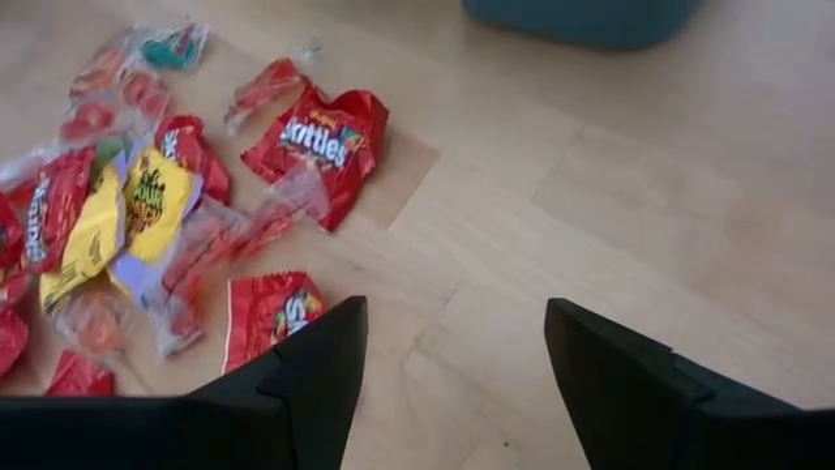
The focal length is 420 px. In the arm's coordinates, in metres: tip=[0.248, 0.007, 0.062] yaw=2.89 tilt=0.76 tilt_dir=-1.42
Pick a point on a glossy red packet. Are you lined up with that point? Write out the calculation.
Glossy red packet: at (82, 379)
Going straight down, the gripper lands at: (505, 336)
Error right in the image ≈ -0.224 m
Error up in the image ≈ -0.018 m
Image right, in the arm's axes = (cos(yaw), sin(yaw)) = (cos(2.89), sin(2.89)) = (-0.969, 0.249)
Image up, in the arm's axes = (-sin(yaw), cos(yaw)) = (-0.249, -0.969)
Move = error right × image right + error up × image up = -0.224 × (-0.969, 0.249) + (-0.018) × (-0.249, -0.969) = (0.222, -0.038) m
New position = tip + move = (0.248, 0.007) + (0.222, -0.038) = (0.470, -0.031) m
Length of the move = √(0.222² + (-0.038)²) = 0.225 m
Lined up (within 0.02 m)? 0.225 ≥ 0.02, so no
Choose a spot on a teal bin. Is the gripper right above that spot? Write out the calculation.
Teal bin: at (602, 24)
Going straight down, the gripper lands at: (505, 336)
Error right in the image ≈ 0.053 m
Error up in the image ≈ 0.129 m
Image right, in the arm's axes = (cos(yaw), sin(yaw)) = (cos(2.89), sin(2.89)) = (-0.969, 0.249)
Image up, in the arm's axes = (-sin(yaw), cos(yaw)) = (-0.249, -0.969)
Move = error right × image right + error up × image up = 0.053 × (-0.969, 0.249) + 0.129 × (-0.249, -0.969) = (-0.083, -0.112) m
New position = tip + move = (0.248, 0.007) + (-0.083, -0.112) = (0.165, -0.105) m
Length of the move = √((-0.083)² + (-0.112)²) = 0.139 m
Lined up (within 0.02 m)? 0.139 ≥ 0.02, so no
